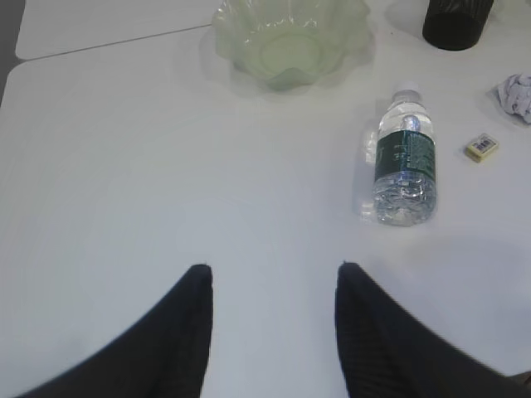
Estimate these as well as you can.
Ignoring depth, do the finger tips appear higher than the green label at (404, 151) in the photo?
No.
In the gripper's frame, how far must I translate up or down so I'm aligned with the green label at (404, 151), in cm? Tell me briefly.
The gripper should go 4.3 cm down.
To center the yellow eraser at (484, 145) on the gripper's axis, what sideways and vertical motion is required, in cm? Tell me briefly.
Move the gripper 24.1 cm right and 5.2 cm down.
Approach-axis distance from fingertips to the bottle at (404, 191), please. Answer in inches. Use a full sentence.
The bottle at (404, 191) lies ahead of the gripper tips, along the gripper axis, by 10.5 in.
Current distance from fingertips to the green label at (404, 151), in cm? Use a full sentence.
The green label at (404, 151) lies roughly 32.8 cm from the fingertips.
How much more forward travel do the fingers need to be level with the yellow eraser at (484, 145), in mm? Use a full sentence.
The along-axis distance from the fingertips to the yellow eraser at (484, 145) works out to 350 mm.
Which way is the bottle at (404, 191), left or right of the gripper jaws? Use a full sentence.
To reach the bottle at (404, 191), the hand has to go right.
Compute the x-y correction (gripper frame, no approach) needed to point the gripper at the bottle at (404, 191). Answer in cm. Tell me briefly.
Move the gripper 13.0 cm right and 7.4 cm down.
